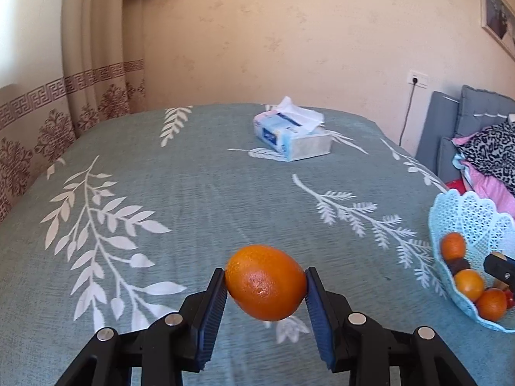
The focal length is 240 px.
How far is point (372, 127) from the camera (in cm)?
54.1
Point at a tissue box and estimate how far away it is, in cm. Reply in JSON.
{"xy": [275, 129], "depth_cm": 38.7}
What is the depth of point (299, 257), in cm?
23.8
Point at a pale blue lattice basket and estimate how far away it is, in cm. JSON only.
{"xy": [457, 208], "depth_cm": 25.5}
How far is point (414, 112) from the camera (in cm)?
122.1
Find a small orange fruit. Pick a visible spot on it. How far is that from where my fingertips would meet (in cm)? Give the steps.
Where the fingertips would meet: at (264, 275), depth ≈ 13.1 cm
Small orange fruit: at (264, 279), depth ≈ 10.3 cm
Forward = object depth − fingertip depth = 10.3 − 13.1 = -2.8 cm
Right of the fingertips ≈ 0.0 cm
Down from the fingertips ≈ -0.5 cm
Total distance = √(forward² + right² + down²) = √((-2.8)² + 0.0² + (-0.5)²) = 2.8 cm
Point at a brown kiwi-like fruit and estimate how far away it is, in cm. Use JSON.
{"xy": [459, 264], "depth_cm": 19.3}
